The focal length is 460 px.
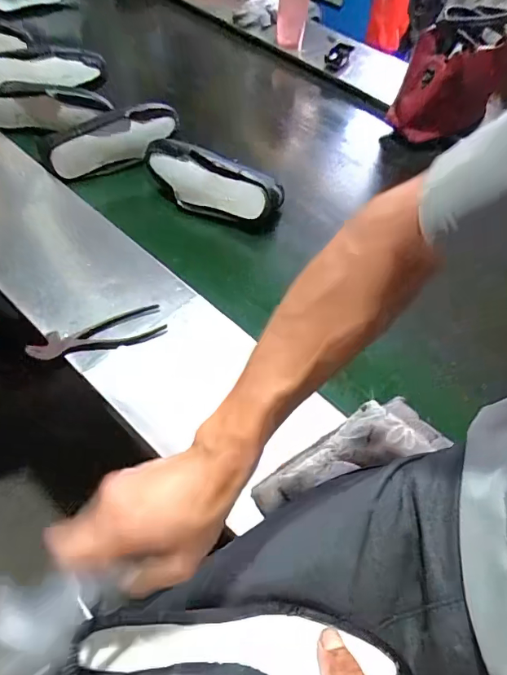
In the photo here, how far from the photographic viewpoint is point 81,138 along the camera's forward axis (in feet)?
3.05

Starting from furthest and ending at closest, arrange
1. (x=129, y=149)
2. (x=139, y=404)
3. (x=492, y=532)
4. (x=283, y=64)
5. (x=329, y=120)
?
1. (x=283, y=64)
2. (x=329, y=120)
3. (x=129, y=149)
4. (x=139, y=404)
5. (x=492, y=532)

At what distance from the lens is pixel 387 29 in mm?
2359

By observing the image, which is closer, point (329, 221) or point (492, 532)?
point (492, 532)

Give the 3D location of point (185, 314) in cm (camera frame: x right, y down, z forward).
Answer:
(-10.7, -3.4, 73.6)

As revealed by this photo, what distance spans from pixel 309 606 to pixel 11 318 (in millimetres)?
852

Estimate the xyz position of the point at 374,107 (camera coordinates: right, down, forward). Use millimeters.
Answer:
(304, -571, 1185)

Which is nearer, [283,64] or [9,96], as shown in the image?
[9,96]

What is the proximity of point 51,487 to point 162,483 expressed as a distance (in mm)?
938

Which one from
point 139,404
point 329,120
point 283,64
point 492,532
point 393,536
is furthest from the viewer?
point 283,64

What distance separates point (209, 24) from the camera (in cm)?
141.1

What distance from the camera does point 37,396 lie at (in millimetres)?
1049

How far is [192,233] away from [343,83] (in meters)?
0.68

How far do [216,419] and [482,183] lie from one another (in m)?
0.24

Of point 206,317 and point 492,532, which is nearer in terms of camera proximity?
point 492,532

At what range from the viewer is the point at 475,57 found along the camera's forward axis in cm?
103.7

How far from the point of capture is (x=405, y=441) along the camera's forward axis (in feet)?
1.84

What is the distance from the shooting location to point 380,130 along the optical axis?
1.18 metres

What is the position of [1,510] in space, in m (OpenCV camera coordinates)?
(-0.601, 0.416, 1.094)

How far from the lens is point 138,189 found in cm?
95.9

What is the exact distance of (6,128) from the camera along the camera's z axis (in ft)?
3.37

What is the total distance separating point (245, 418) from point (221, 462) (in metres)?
0.04

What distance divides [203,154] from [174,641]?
79.8cm
